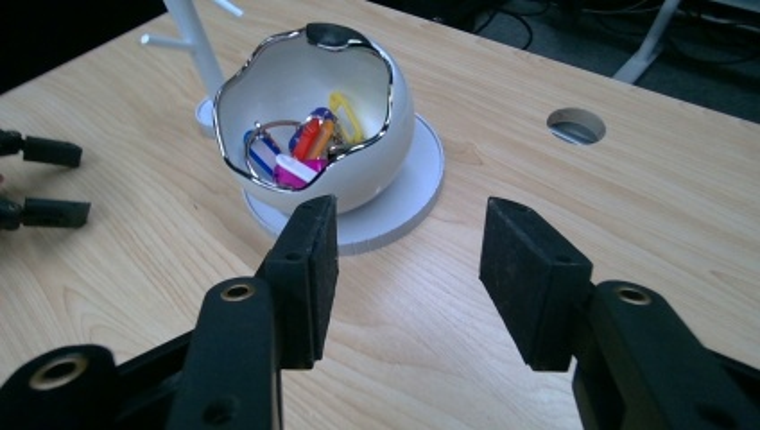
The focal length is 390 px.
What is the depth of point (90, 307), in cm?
27.8
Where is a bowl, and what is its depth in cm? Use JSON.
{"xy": [318, 67], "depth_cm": 30.6}
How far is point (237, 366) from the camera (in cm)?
5.4
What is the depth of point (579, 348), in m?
0.073
